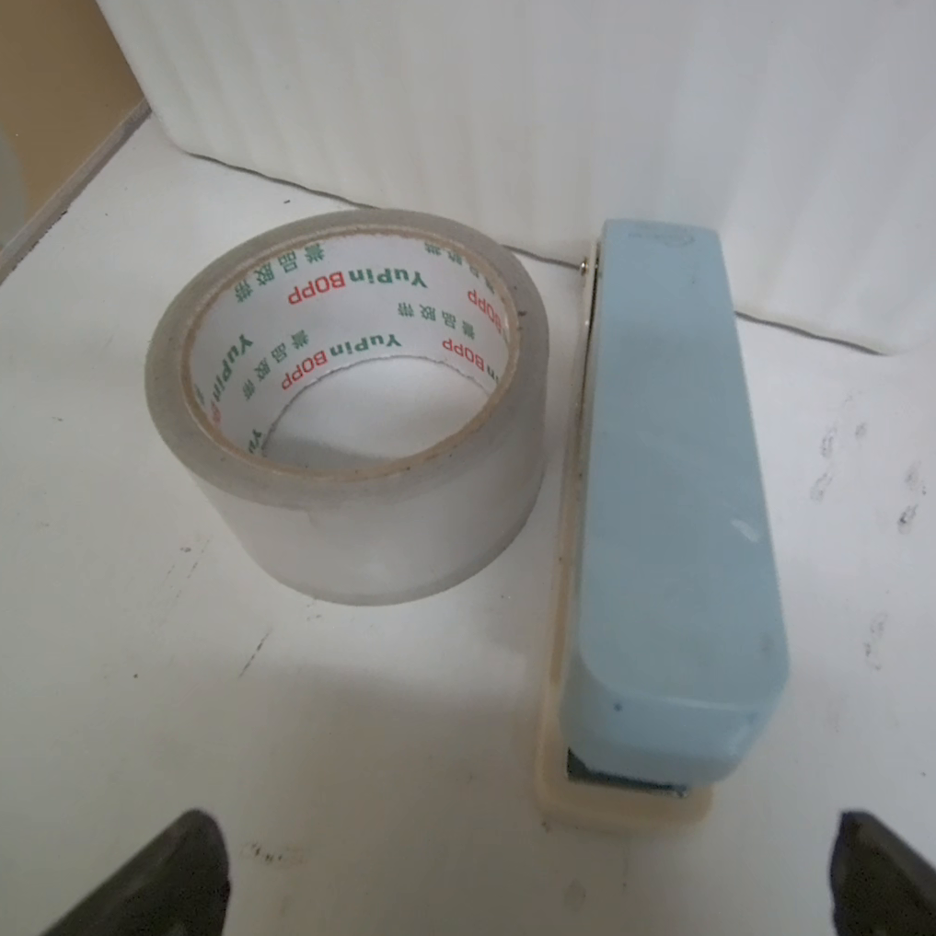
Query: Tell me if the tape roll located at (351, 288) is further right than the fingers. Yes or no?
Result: No
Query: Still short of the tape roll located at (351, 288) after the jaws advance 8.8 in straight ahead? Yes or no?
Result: No
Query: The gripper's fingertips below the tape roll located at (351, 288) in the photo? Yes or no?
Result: Yes
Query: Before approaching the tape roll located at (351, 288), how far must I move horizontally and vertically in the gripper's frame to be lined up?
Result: 2.1 in left, then 2.3 in up
